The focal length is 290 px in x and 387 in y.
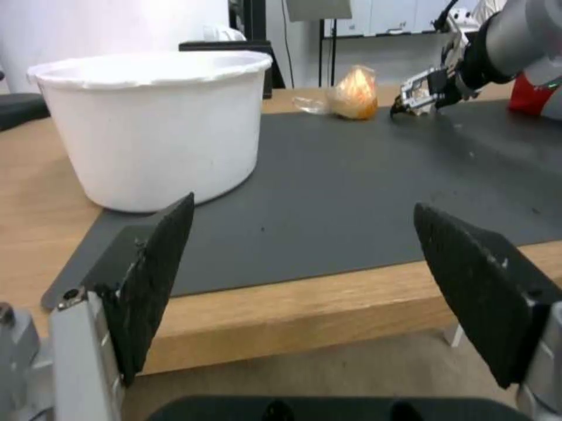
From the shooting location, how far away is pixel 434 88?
0.47 metres

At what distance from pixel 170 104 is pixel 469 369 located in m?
1.29

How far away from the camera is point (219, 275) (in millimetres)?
195

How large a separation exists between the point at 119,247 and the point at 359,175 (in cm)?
26.6

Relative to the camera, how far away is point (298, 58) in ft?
9.47

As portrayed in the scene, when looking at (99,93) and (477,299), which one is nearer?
(477,299)

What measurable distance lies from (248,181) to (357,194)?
0.376 feet

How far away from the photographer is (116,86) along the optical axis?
196mm

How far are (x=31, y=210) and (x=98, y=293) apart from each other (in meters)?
0.28

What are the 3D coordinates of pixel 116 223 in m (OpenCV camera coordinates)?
(-0.140, 0.008, 0.244)

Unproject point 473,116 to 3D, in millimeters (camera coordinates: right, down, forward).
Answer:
(352, -128, 506)

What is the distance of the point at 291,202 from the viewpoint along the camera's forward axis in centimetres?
27.1

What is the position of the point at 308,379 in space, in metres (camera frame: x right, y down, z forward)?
(0.111, 0.472, 1.046)

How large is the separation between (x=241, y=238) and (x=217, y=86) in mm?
93

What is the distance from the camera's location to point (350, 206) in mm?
262

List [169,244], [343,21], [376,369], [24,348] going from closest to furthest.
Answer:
[24,348] → [169,244] → [376,369] → [343,21]

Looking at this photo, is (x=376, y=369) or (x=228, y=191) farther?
(x=376, y=369)

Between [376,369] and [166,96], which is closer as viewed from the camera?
[166,96]

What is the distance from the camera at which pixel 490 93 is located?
0.68 meters

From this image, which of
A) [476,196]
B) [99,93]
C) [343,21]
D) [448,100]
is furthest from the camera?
[343,21]

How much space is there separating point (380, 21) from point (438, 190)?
2.90 m

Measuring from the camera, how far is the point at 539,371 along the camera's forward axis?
0.232ft

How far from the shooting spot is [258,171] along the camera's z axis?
32.9cm
